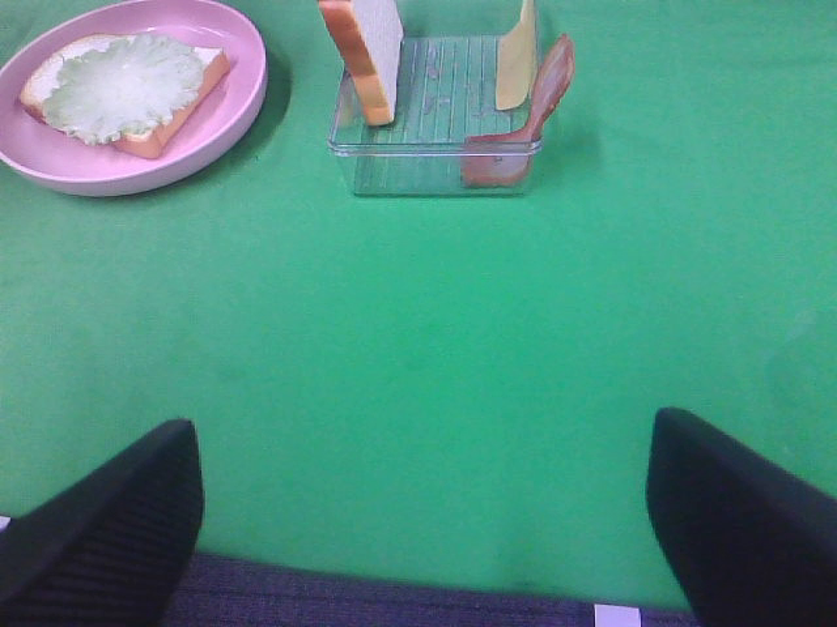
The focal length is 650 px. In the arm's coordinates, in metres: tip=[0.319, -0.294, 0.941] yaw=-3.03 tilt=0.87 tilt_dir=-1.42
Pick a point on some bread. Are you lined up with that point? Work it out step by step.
Bread: at (364, 26)
Spot straight below the gripper: (426, 575)
Error right in the image: about -0.035 m
Error up in the image: about 0.318 m
Image right, in the arm's axes = (cos(yaw), sin(yaw)) = (cos(-3.03), sin(-3.03)) = (-0.994, -0.111)
Image up, in the arm's axes = (-sin(yaw), cos(yaw)) = (0.111, -0.994)
Move = error right * image right + error up * image up = -0.035 * (-0.994, -0.111) + 0.318 * (0.111, -0.994) = (0.070, -0.312) m
New position = tip + move = (0.319, -0.294) + (0.070, -0.312) = (0.389, -0.606) m
Length of the move = sqrt(0.070^2 + (-0.312)^2) = 0.320 m
Lined up (within 0.02 m)? 0.320 >= 0.02, so no
